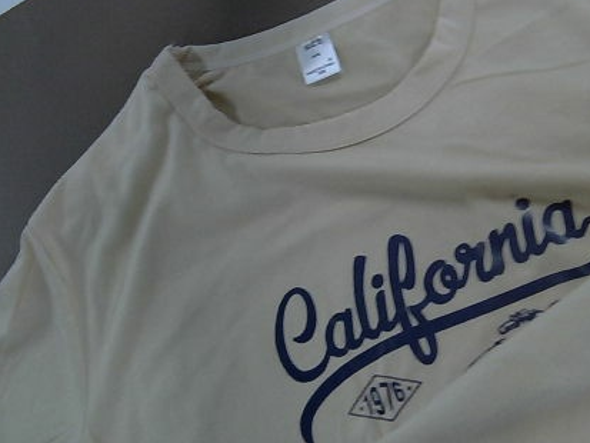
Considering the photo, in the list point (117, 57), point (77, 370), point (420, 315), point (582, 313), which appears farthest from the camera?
point (117, 57)

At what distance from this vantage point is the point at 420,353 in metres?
0.329

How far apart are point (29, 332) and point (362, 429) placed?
210 millimetres

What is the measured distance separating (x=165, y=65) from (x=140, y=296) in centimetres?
13.8

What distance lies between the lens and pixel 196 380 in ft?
1.185

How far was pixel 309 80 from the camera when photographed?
1.209ft

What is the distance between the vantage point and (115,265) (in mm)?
389

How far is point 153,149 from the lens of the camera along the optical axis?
15.32 inches

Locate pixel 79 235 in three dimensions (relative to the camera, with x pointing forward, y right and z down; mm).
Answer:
(398, -132, 8)

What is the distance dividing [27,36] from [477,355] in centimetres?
34.4

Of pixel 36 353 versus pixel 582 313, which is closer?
pixel 582 313

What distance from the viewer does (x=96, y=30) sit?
1.367ft

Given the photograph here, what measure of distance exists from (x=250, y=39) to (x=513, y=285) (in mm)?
199

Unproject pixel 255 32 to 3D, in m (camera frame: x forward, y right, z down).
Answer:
(0.384, -0.023, -0.111)

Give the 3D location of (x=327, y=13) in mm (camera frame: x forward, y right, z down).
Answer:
(371, 18, -117)

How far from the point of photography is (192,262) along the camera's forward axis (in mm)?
374

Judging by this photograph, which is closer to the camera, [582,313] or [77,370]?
[582,313]

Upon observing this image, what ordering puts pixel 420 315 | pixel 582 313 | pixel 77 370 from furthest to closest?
pixel 77 370
pixel 420 315
pixel 582 313

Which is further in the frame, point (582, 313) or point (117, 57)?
point (117, 57)

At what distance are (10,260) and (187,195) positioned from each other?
0.426ft

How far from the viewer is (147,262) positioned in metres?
0.382

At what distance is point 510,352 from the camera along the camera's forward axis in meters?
0.217

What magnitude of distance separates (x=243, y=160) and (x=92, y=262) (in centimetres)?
11.2
